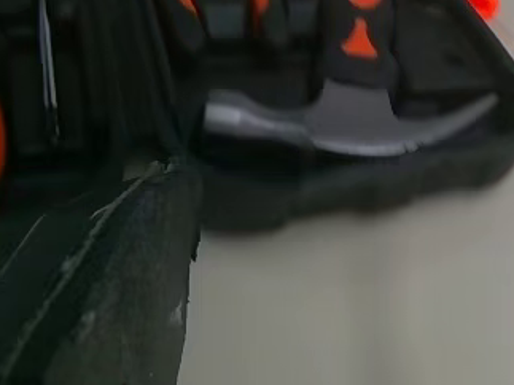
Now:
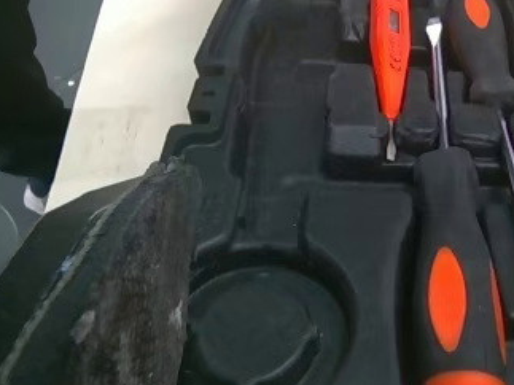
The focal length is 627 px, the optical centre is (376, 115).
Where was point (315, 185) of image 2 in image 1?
out of view
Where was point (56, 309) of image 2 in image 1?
on the gripper
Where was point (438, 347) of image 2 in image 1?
out of view
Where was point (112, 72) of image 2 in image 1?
out of view
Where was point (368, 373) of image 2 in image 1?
out of view
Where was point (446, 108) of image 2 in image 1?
out of view
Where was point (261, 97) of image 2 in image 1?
out of view
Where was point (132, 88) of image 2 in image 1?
out of view
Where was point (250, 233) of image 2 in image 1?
out of view
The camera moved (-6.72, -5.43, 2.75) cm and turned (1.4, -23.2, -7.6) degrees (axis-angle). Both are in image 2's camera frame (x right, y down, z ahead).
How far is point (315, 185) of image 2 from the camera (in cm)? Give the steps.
Match in image 1: out of view, so can't triangulate
Depth by eye ≈ 22.1 cm
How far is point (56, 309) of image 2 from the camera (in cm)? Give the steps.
Match in image 1: it moves with the camera, so can't triangulate
Depth by eye ≈ 5.7 cm
